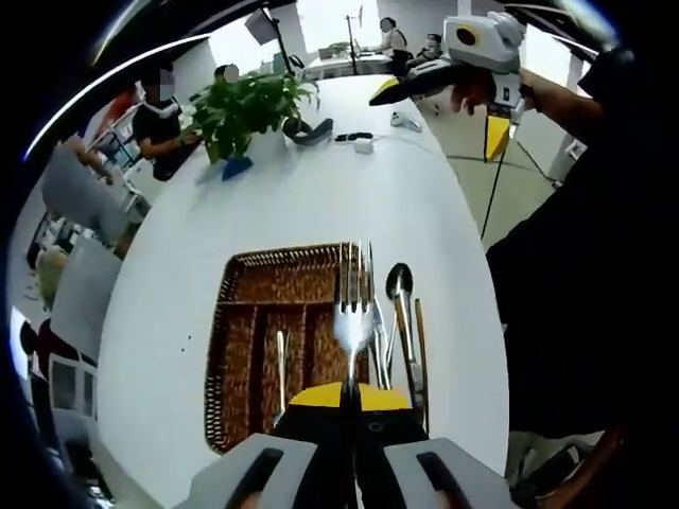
<question>Which one's nearer, the fork near 352,316 or pixel 179,179?
A) pixel 179,179 B) the fork near 352,316</question>
<answer>B</answer>
<question>Which one's nearer, pixel 387,453 or pixel 254,275?
A) pixel 387,453 B) pixel 254,275</question>
<answer>A</answer>
<question>Which one's nearer, pixel 176,170 or pixel 428,404?
A) pixel 176,170 B) pixel 428,404</question>
<answer>B</answer>
<question>Which one's nearer, pixel 467,284 or pixel 223,260?
A) pixel 223,260 B) pixel 467,284</question>
<answer>B</answer>
<question>Checking: how far is the fork near 352,316 from pixel 254,275?
A) 13 inches B) 28 inches C) 6 inches D) 59 inches</question>
<answer>A</answer>
